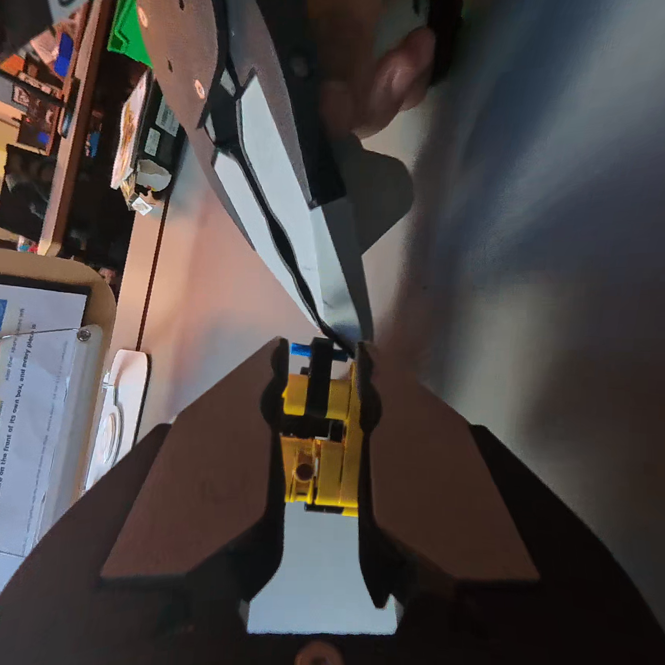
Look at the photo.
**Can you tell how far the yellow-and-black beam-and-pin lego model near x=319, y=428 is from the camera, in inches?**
Its depth is about 5.8 in.

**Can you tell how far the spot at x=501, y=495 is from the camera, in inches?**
Its depth is about 2.9 in.

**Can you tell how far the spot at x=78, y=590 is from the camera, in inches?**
Its depth is about 2.2 in.

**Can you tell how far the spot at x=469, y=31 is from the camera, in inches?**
Its depth is about 8.0 in.

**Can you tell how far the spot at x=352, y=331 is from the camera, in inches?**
Its depth is about 6.5 in.

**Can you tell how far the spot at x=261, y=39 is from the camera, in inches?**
Its depth is about 4.9 in.

